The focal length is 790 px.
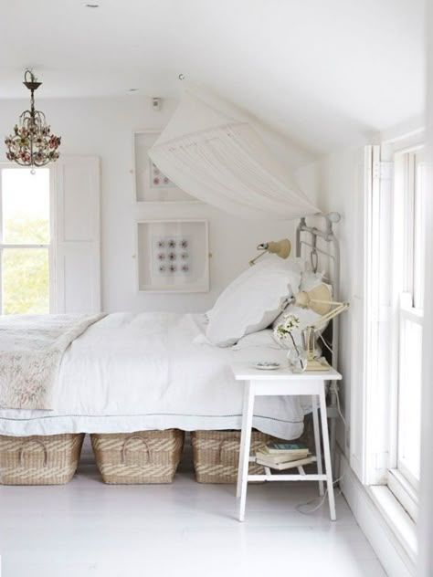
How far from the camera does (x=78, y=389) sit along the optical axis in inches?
157

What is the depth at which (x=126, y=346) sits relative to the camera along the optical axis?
430cm

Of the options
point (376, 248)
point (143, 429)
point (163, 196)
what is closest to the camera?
point (376, 248)

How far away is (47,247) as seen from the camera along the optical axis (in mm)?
7074

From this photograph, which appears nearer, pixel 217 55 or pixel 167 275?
pixel 217 55

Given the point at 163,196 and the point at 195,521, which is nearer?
the point at 195,521

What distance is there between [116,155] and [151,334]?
2729mm

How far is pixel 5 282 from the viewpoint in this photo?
7133mm

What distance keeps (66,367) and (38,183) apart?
11.2 ft

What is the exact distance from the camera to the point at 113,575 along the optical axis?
307 centimetres

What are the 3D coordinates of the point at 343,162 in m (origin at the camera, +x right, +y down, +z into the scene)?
(0.69, -0.69, 4.33)

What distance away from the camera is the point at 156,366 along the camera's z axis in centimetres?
404

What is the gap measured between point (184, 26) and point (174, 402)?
2015mm

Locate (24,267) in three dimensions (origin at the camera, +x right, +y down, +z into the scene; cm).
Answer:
(-173, -18, 709)

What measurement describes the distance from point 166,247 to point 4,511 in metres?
3.53

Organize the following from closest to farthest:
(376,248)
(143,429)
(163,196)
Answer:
(376,248) → (143,429) → (163,196)

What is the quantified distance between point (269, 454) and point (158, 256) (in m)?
3.43

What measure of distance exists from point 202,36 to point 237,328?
1616mm

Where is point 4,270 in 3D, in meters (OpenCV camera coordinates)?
(-1.92, -0.16, 7.11)

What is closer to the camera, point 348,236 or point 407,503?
point 407,503

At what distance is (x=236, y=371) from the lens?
365 cm

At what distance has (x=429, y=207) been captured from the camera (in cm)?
170

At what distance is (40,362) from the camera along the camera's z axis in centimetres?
402
